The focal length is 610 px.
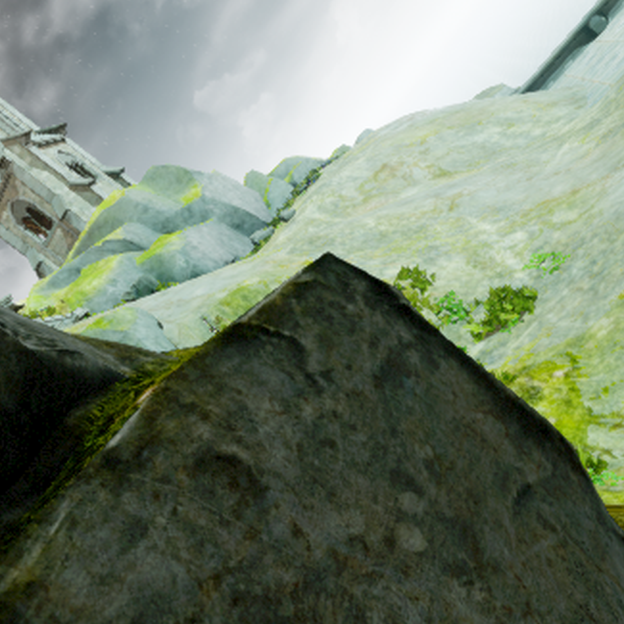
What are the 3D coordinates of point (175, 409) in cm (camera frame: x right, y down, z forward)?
(-27, 19, 116)

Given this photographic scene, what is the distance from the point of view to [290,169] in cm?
3475

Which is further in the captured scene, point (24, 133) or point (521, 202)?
point (24, 133)

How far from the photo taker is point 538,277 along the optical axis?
12.9 metres

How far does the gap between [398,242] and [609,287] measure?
22.1ft

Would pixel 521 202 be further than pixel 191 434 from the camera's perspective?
Yes

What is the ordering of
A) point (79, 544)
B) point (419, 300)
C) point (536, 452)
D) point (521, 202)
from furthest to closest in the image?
point (521, 202) > point (419, 300) > point (536, 452) > point (79, 544)

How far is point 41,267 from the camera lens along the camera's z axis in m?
37.0

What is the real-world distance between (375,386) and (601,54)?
2742 centimetres

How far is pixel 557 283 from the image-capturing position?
39.6 feet

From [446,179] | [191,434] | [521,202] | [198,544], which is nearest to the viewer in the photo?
[198,544]

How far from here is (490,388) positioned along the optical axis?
1879 millimetres

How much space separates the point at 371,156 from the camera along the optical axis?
2530cm

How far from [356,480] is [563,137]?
64.5 ft

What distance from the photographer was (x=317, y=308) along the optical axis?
1.59m

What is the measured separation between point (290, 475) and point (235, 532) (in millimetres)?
190

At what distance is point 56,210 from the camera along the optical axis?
35593 mm

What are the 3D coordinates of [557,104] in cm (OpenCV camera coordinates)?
(810, -690, 2310)

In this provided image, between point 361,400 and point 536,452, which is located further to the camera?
point 536,452

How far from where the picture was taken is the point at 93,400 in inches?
53.2

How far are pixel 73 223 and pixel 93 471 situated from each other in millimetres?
37711

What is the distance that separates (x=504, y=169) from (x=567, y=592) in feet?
58.7

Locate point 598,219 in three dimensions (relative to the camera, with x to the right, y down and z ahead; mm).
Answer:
(5272, -1662, 12770)
